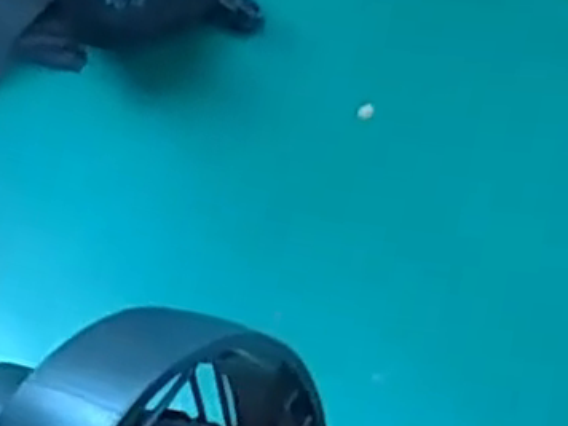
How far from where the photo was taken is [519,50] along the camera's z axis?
54.0 centimetres

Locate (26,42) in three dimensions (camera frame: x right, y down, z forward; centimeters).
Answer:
(-12.8, -8.5, 52.0)

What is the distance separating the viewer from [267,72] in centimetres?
52.9

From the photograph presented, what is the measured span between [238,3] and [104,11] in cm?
7.8

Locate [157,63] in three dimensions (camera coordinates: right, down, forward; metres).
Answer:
(-0.063, -0.075, 0.530)

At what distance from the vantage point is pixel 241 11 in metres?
0.536

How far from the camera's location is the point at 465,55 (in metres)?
0.537

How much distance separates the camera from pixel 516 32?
0.547 m

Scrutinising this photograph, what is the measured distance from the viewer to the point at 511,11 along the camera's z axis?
1.830 ft

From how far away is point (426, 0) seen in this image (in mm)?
561

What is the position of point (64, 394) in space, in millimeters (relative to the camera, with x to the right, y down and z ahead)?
(-42, 35, 202)

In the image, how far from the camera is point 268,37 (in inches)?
21.48

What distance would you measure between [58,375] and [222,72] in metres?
0.340

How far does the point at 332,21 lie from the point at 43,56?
0.148 m

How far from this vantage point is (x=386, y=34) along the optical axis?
1.793 ft

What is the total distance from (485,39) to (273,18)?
106 millimetres
